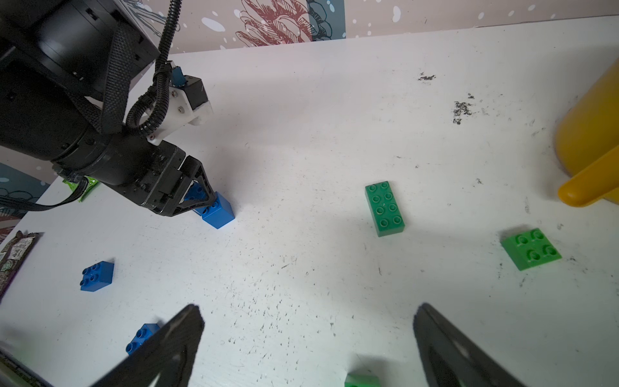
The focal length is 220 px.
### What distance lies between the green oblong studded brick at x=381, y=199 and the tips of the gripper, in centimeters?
approximately 21.8 centimeters

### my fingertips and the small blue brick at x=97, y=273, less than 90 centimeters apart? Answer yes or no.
yes

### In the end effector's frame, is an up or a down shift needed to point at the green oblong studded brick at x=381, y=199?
down

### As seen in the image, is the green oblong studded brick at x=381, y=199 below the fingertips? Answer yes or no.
no

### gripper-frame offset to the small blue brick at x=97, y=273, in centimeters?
left by 32.3 centimeters; down by 16.5 centimeters; forward by 17.9 centimeters

